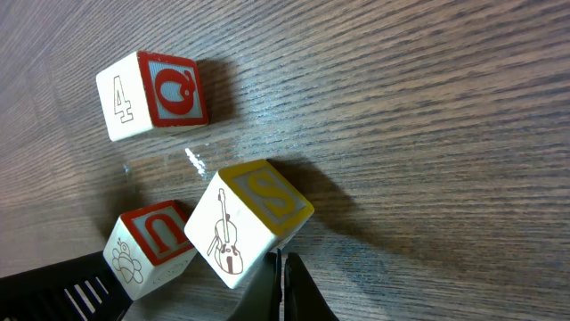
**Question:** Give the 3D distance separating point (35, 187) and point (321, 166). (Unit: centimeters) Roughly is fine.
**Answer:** 27 centimeters.

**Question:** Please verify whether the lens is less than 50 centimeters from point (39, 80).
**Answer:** Yes.

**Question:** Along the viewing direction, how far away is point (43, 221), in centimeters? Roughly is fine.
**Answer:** 25 centimeters.

